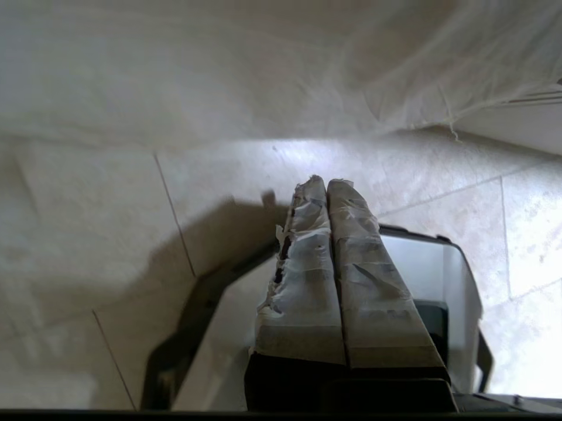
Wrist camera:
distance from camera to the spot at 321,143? Looks like 743 millimeters.
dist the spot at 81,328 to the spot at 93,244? My estimate is 162 millimeters.
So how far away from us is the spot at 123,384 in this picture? About 733 millimeters from the camera.
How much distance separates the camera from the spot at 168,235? 698 millimeters, roughly.
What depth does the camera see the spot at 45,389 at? Looks like 701 millimeters.
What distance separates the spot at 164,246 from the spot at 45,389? It comes to 343 millimeters.
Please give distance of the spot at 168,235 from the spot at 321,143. That's roughly 339 millimeters.
